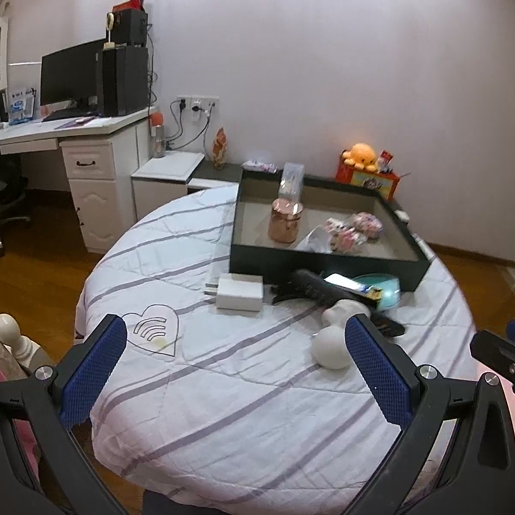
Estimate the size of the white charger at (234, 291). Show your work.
Physical size ≈ 5.1 cm
Opposite edges: (216, 290), (264, 295)
Apparent size = sqrt((264 - 216)^2 + (295 - 290)^2) = 48 px
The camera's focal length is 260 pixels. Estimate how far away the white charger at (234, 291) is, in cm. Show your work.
Distance from the camera = focal length * physical size / apparent size = 260 * 5.1 / 48 = 27.6 cm
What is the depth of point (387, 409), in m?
0.062
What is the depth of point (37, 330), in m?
0.920
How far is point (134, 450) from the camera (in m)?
0.162
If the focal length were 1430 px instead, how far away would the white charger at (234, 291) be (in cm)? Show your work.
Distance from the camera = focal length * physical size / apparent size = 1430 * 5.1 / 48 = 151.9 cm
